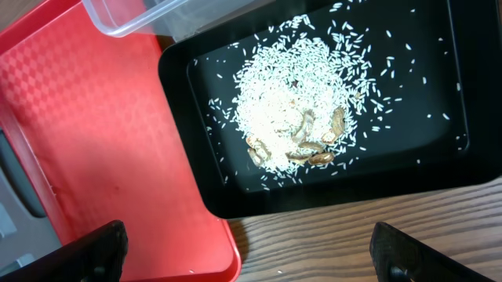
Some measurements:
TCP to the black tray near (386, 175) along tool axis ... 14.3 centimeters
the black tray horizontal side vs hand ... right
